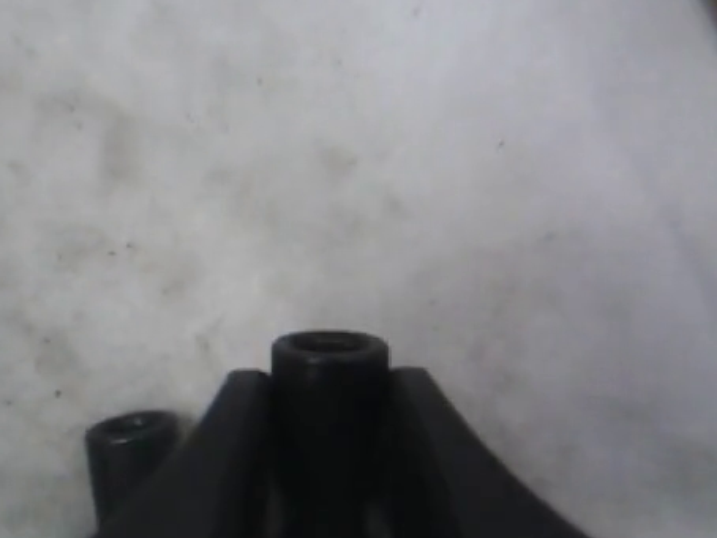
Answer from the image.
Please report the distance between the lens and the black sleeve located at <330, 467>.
Somewhere near 108 mm.

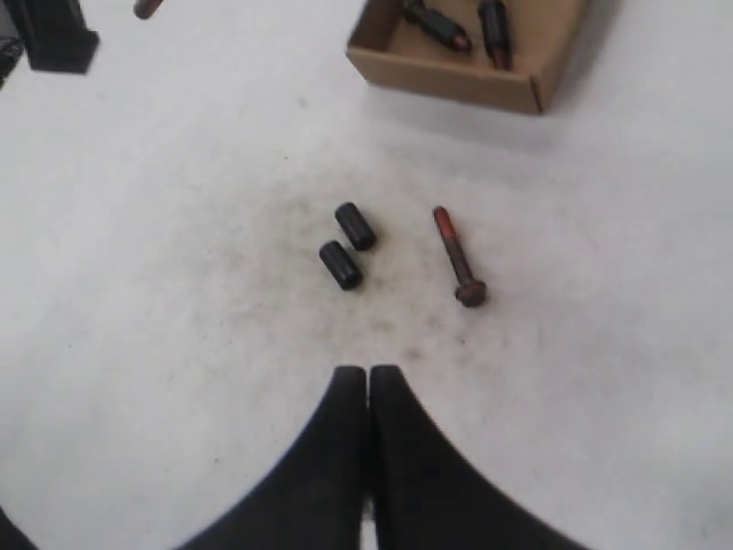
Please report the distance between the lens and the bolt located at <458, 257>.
Somewhere near 362 mm.

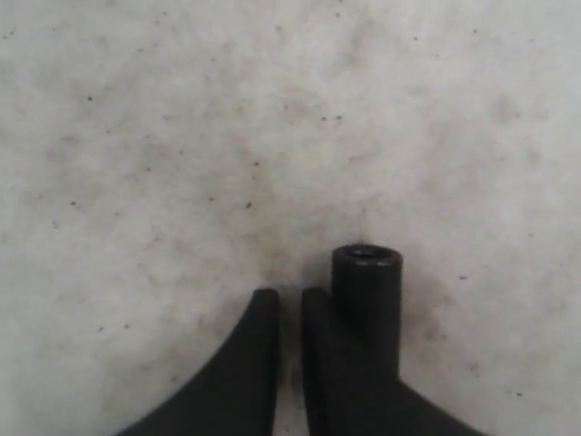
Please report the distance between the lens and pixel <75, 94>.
Somewhere near 111 mm.

